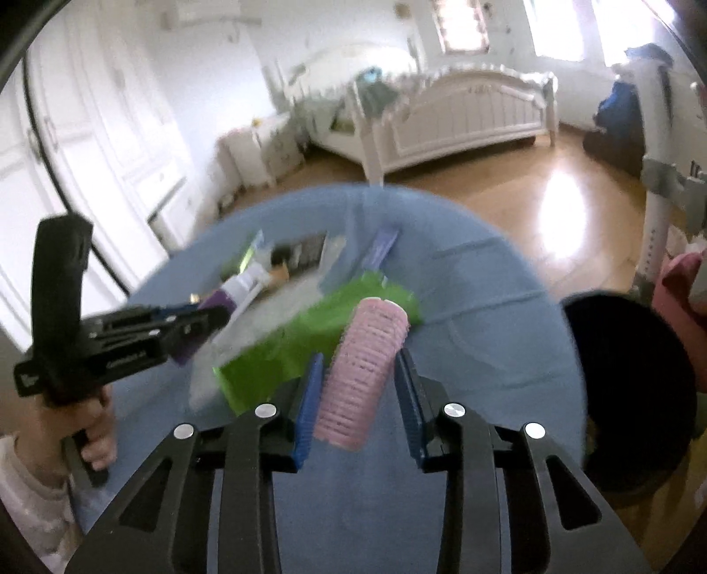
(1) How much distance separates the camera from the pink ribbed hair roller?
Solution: Close to 4.4 inches.
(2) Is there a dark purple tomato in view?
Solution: No.
